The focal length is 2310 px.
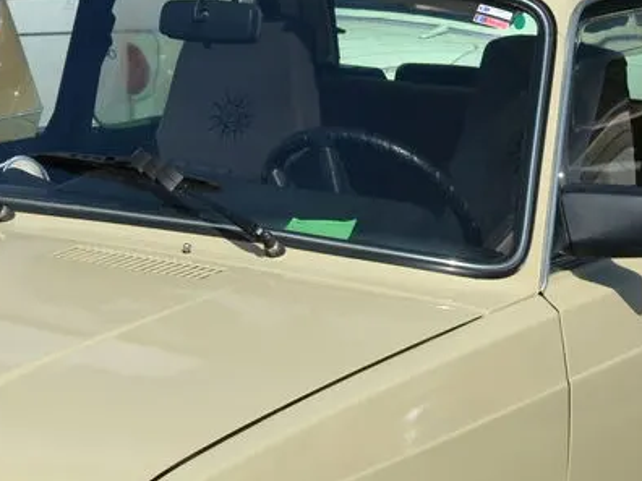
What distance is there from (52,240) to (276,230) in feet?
1.50

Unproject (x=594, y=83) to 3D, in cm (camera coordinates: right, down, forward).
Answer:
(57, -33, 487)

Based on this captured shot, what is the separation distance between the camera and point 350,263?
4453mm

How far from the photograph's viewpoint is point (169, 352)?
3930mm

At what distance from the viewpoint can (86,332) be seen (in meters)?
4.01

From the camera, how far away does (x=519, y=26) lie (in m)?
4.72

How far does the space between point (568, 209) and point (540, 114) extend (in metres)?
0.21

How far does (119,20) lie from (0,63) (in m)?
0.35

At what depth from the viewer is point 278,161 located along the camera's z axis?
4.65m

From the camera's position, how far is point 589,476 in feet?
15.0

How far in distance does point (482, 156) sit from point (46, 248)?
0.88 metres

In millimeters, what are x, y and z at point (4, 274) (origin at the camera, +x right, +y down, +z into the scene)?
(-602, 64, 4359)

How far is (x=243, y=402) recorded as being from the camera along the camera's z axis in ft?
12.2

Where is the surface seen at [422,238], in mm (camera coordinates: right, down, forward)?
(195, -3, 4488)

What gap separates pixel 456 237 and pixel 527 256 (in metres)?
0.14

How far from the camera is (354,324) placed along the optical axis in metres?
4.17

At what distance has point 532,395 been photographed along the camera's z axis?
14.2ft

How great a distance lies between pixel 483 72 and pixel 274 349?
3.19ft
